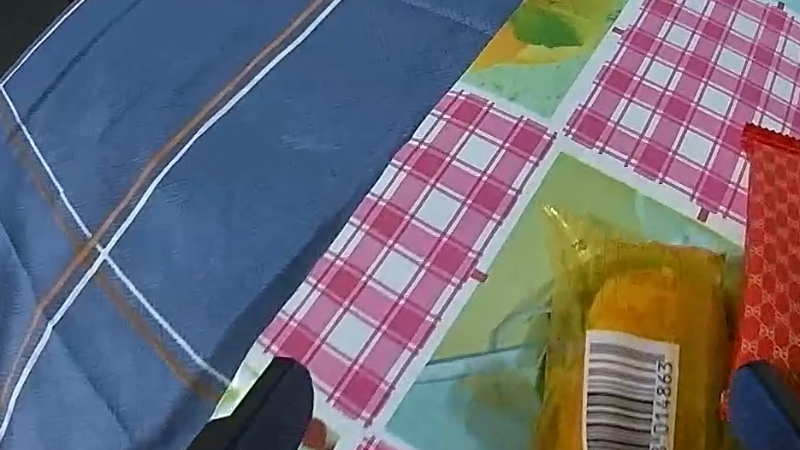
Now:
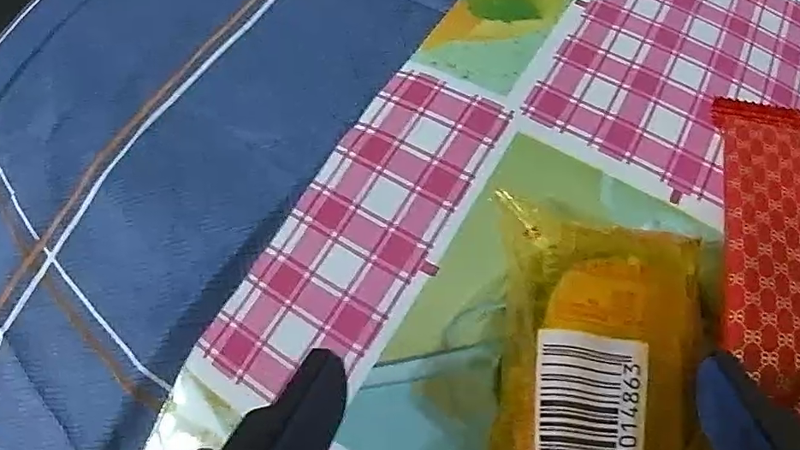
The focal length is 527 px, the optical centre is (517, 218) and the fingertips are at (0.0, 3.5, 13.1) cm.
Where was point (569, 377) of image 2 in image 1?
[612, 372]
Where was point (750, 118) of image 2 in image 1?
[774, 145]
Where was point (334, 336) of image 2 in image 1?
[389, 335]
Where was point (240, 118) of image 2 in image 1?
[294, 128]
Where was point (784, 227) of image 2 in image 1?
[799, 244]
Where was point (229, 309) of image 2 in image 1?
[289, 308]
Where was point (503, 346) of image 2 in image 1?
[548, 346]
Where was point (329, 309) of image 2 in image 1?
[386, 310]
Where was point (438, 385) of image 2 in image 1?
[485, 381]
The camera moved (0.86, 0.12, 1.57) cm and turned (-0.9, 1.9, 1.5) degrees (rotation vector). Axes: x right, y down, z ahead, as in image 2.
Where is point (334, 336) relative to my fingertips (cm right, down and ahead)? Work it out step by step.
In image 1: (389, 335)
Lens distortion: too large to triangulate
Depth ≈ 14.3 cm
Right of the camera ≈ -5.3 cm
Down from the camera ≈ 3.4 cm
Offset = (right, down, depth) - fingertips = (-5.3, 3.4, 14.3) - (0.0, 3.5, 13.1) = (-5.3, -0.1, 1.2) cm
If I closed now, would that point be between the fingertips? no
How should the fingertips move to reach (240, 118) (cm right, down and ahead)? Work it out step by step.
In image 1: (294, 128)
Lens distortion: too large to triangulate
Depth ≈ 17.6 cm
Right of the camera ≈ -10.4 cm
Down from the camera ≈ -3.7 cm
Offset = (right, down, depth) - fingertips = (-10.4, -3.7, 17.6) - (0.0, 3.5, 13.1) = (-10.4, -7.2, 4.5) cm
If I closed now, would that point be between the fingertips? no
